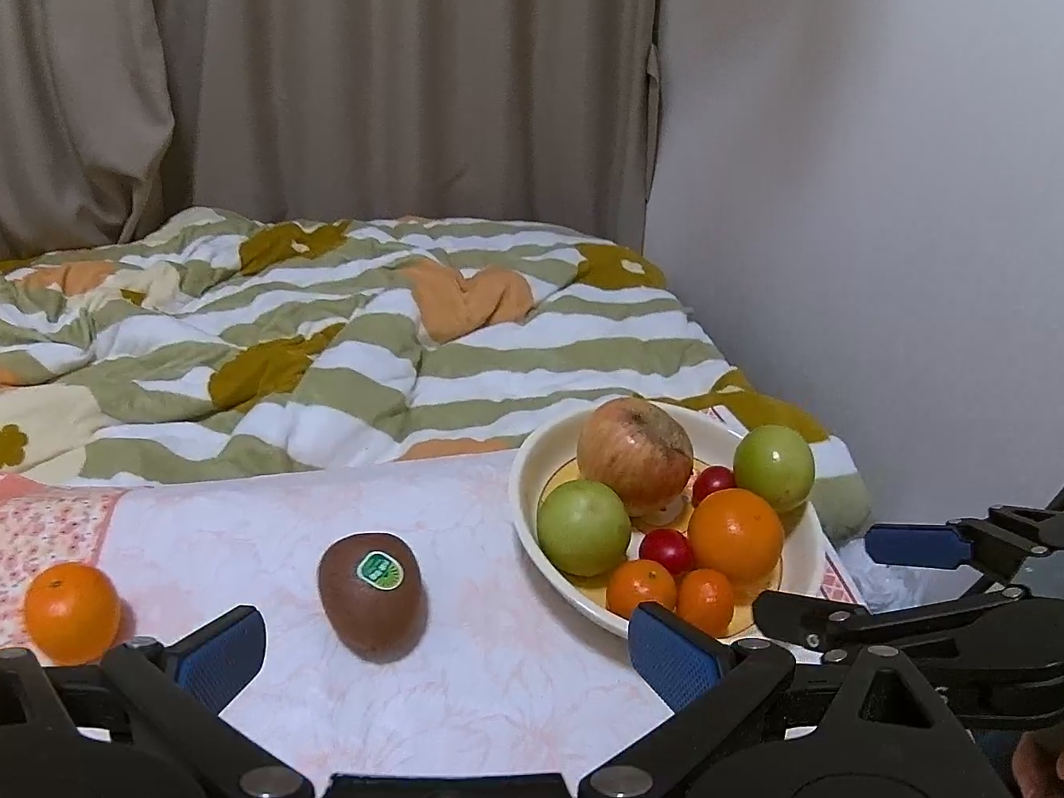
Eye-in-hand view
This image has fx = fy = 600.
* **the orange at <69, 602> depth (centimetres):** 25.3
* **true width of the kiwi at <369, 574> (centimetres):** 5.1
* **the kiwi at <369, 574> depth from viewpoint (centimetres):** 28.0
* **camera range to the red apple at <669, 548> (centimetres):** 30.8
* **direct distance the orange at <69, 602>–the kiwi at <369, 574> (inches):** 6.2
